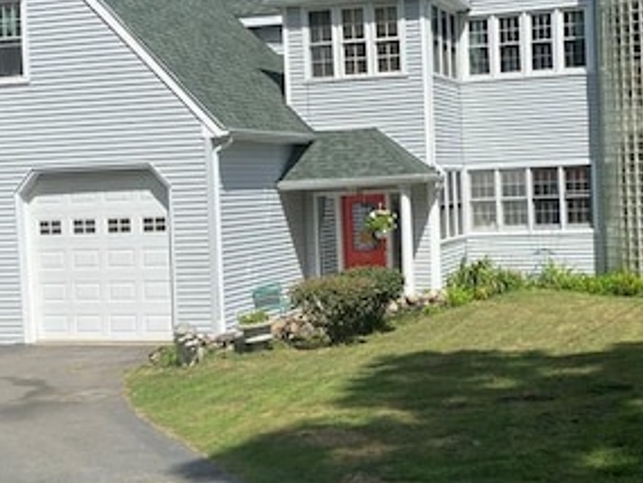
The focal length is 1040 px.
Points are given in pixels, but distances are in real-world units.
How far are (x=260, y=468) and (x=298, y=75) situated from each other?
13.6 meters

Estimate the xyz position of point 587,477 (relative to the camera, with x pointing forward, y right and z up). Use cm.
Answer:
(799, 206, -182)

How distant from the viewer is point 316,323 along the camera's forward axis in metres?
16.7

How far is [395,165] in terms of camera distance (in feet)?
65.1

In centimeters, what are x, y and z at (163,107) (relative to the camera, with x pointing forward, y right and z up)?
(1801, -267, 230)

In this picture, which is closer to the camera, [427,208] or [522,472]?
[522,472]

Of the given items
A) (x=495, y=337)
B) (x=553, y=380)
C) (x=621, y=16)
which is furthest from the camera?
(x=621, y=16)

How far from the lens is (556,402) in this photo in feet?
35.3

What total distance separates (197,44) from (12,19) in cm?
337

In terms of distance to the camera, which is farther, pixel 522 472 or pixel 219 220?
pixel 219 220

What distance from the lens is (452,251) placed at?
21.7 metres

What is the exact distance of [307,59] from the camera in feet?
71.3

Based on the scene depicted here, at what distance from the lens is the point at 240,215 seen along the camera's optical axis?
18.6 meters

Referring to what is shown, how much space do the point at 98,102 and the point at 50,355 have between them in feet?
14.4

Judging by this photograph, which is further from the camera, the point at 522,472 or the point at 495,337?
the point at 495,337

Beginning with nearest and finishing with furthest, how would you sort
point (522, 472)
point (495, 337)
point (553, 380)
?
point (522, 472)
point (553, 380)
point (495, 337)

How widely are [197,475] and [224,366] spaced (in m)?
6.00

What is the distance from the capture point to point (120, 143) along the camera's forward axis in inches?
724

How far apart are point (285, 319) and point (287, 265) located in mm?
2501

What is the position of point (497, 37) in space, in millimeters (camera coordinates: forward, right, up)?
(22150, 3815, 4434)

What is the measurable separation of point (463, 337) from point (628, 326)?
260 centimetres

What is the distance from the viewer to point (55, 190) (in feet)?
63.2

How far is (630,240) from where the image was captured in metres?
20.4
